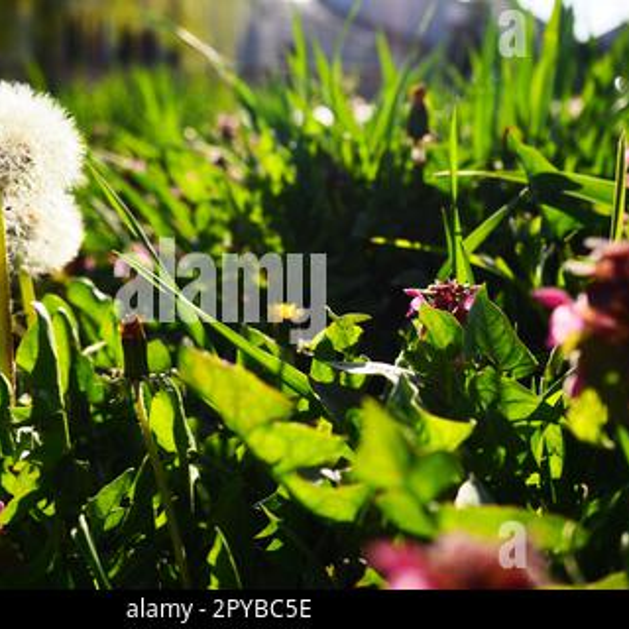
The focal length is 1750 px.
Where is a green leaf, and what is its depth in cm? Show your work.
Position in the image: (234, 337)
Endpoints: (122, 256), (317, 398)
Apparent span = √((317 − 122)² + (398 − 256)²) = 241 px
Actual span ≈ 6.4 cm
Distance from the camera = focal length × actual span ÷ apparent span = 1750 × 6.4 ÷ 241 = 46.5 cm
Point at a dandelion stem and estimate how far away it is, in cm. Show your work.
Position in the image: (160, 482)
Endpoints: (134, 382), (187, 588)
Apparent span = √((187 − 134)² + (588 − 382)²) = 213 px
Actual span ≈ 5.2 cm
Distance from the camera = focal length × actual span ÷ apparent span = 1750 × 5.2 ÷ 213 = 42.7 cm
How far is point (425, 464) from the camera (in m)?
0.350
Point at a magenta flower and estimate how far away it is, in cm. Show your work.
Position in the image: (453, 567)
Endpoints: (368, 561), (543, 571)
Apparent span = √((543 − 368)² + (571 − 561)²) = 175 px
Actual span ≈ 3.2 cm
Distance from the camera = focal length × actual span ÷ apparent span = 1750 × 3.2 ÷ 175 = 32.0 cm
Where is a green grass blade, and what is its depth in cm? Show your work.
Position in the image: (620, 193)
Endpoints: (616, 238), (624, 132)
Apparent span = √((624 − 616)² + (238 − 132)²) = 106 px
Actual span ≈ 2.7 cm
Distance from the camera = focal length × actual span ÷ apparent span = 1750 × 2.7 ÷ 106 = 44.6 cm
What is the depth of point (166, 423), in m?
0.472
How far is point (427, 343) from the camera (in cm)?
46.3
